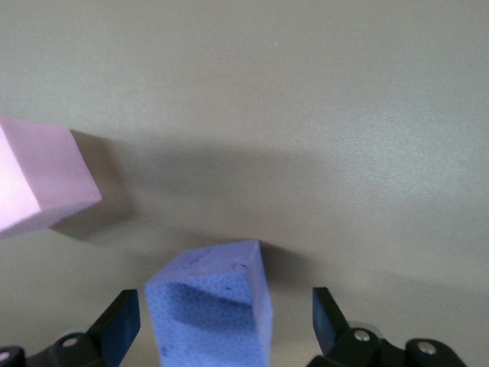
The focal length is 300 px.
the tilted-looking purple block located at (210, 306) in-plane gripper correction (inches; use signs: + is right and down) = [-0.3, +0.2]
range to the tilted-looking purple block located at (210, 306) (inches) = 6.3
